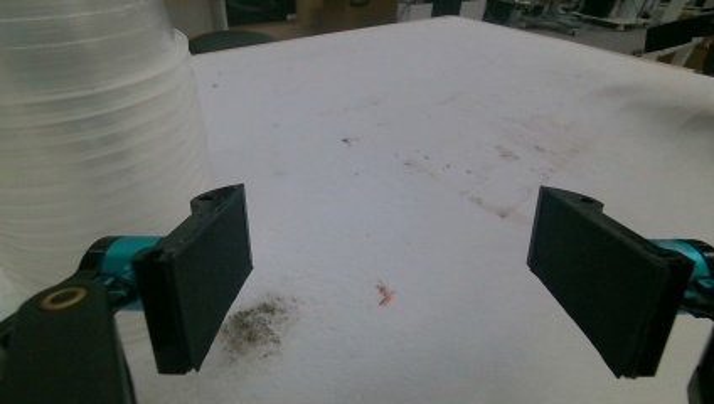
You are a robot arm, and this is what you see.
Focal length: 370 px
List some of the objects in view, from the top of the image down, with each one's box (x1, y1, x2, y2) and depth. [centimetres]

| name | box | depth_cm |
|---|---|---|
| translucent plastic container stack | [0, 0, 210, 295] | 9.2 |
| black chair | [189, 30, 276, 54] | 120.0 |

